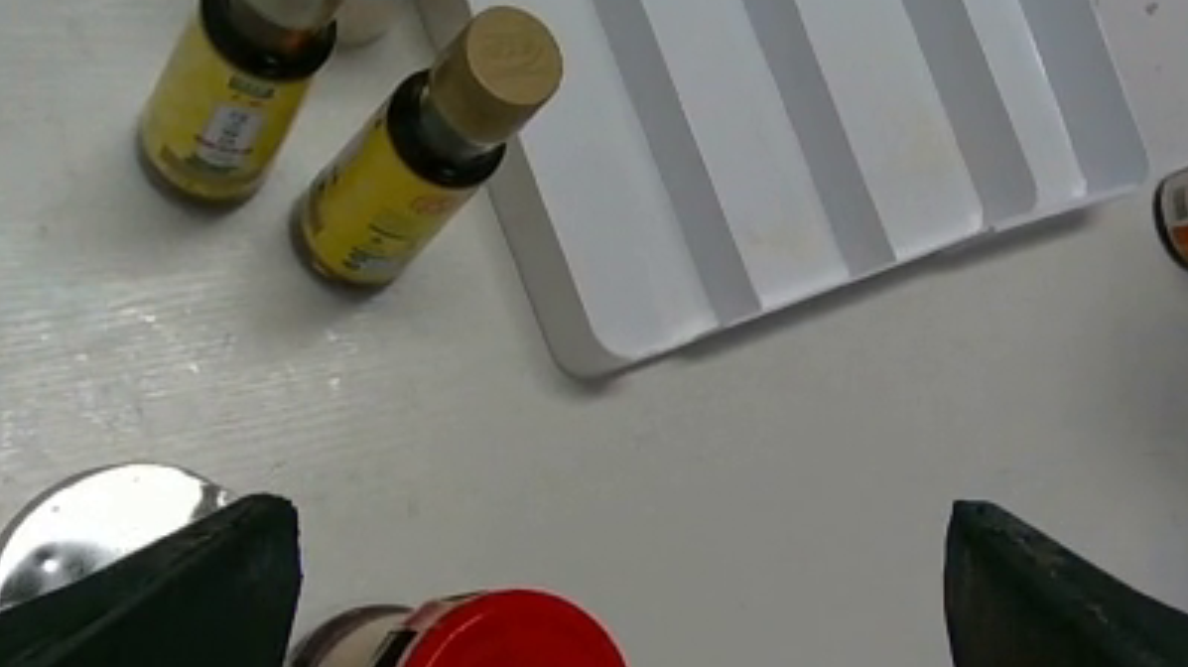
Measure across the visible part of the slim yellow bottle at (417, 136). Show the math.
Physical span ≈ 3.4 cm
Endpoints: (384, 105), (473, 189)
Apparent span = √((473 − 384)² + (189 − 105)²) = 122 px
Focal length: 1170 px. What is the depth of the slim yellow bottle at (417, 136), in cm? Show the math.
Depth = focal length × physical span ÷ apparent span = 1170 × 3.4 ÷ 122 = 32.6 cm
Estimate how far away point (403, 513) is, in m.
0.42
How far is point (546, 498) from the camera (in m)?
0.45
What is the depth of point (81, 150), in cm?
38.6
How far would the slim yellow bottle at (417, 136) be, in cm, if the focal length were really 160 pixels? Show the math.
Depth = focal length × physical span ÷ apparent span = 160 × 3.4 ÷ 122 = 4.5 cm
